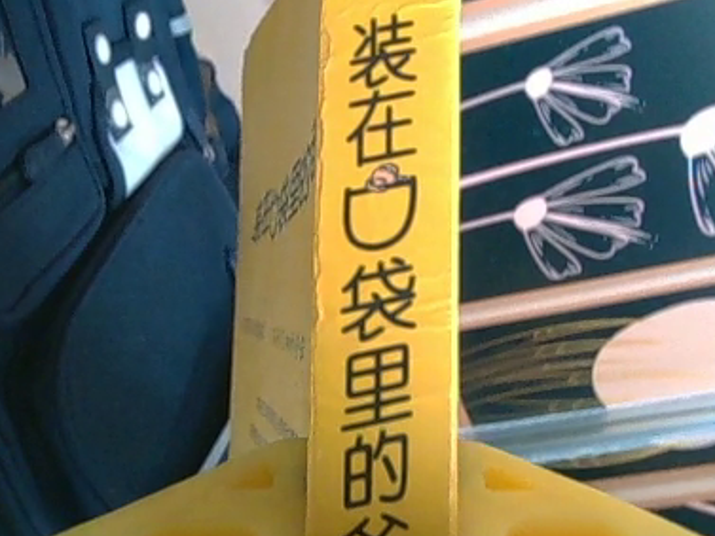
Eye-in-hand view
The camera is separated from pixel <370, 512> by 68 mm.
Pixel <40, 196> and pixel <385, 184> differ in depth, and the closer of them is pixel <385, 184>.
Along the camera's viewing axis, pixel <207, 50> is 585 mm out.
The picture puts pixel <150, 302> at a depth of 358 mm.
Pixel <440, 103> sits 69 mm from the camera.
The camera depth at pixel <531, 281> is 791 mm.
